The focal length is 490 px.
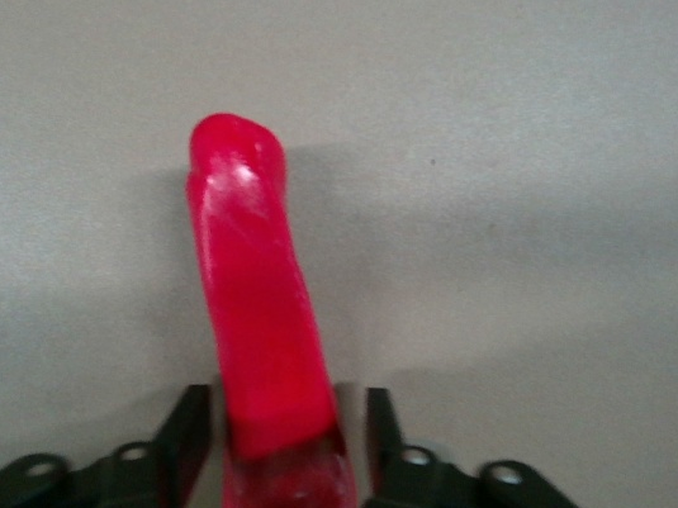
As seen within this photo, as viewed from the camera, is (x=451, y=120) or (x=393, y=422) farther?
(x=451, y=120)

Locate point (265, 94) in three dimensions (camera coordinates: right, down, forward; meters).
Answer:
(-0.025, -0.054, 0.165)

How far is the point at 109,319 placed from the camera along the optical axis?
6.29 inches

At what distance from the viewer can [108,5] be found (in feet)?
0.514

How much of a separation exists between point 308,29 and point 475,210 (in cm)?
8.6

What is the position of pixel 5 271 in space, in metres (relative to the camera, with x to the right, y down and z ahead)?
(-0.109, 0.006, 0.154)

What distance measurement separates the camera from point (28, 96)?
154mm

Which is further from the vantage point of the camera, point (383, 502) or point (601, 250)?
point (601, 250)

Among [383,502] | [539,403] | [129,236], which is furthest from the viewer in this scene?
[539,403]

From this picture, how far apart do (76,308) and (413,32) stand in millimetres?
149

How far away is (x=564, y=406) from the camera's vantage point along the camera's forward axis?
0.606ft

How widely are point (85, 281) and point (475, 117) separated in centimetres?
14.6

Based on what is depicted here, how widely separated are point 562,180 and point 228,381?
0.448 ft

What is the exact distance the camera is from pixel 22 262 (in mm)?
155

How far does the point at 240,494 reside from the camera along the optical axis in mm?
136

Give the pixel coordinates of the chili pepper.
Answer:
[260, 318]

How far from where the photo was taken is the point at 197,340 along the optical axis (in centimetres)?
16.4

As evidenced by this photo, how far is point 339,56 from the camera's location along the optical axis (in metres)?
0.169
